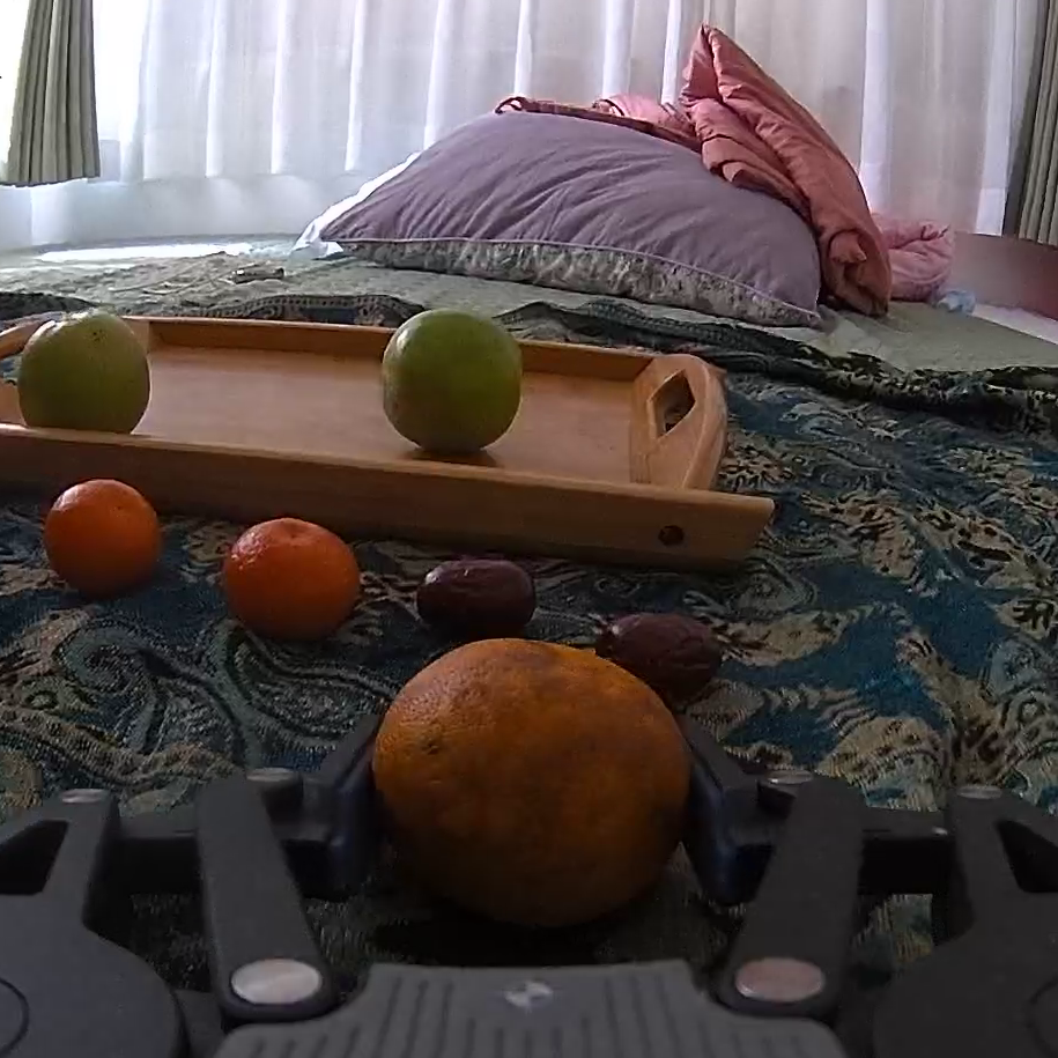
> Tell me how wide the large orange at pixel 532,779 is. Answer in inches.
1.7 in
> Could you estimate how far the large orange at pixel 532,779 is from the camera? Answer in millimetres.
103 mm, roughly.
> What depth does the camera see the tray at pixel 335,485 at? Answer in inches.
11.0 in from the camera.
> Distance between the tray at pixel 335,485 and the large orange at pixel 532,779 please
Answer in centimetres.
Approximately 19.3 cm.
